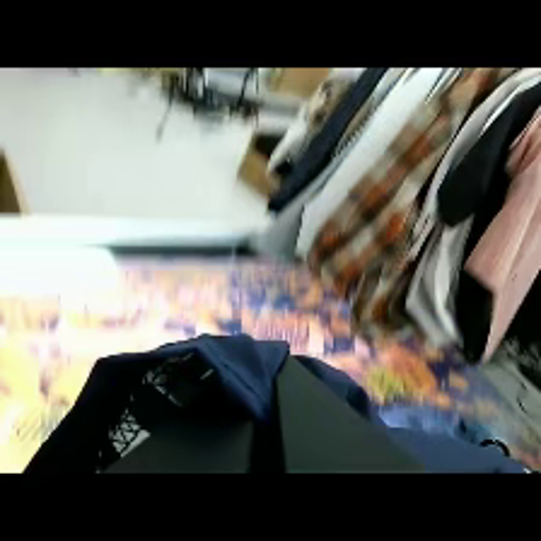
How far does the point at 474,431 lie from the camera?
1098 millimetres

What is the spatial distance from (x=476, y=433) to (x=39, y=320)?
31.94 inches

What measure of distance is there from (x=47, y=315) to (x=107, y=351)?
111mm

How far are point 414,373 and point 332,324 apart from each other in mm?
190

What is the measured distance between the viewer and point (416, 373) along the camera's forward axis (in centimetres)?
117.1

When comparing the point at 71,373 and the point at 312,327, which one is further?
the point at 312,327

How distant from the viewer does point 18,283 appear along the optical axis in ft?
3.062

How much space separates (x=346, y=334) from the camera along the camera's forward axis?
1.178 m

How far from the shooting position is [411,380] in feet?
3.760

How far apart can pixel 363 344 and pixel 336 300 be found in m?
0.130

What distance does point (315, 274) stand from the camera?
1270 millimetres

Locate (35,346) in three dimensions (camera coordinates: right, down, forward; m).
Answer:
(-0.316, 0.097, 0.845)

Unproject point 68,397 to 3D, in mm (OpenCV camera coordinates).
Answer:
(-253, 162, 800)

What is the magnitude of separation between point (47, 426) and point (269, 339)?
446 mm

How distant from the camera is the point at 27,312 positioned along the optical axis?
891 mm

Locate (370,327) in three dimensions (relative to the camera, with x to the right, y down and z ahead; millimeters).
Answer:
(251, 101, 1231)

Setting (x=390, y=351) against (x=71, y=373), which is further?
(x=390, y=351)

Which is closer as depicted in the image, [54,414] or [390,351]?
[54,414]

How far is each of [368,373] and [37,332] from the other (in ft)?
1.973

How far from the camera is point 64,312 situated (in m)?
0.920

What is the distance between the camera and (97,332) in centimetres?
91.8
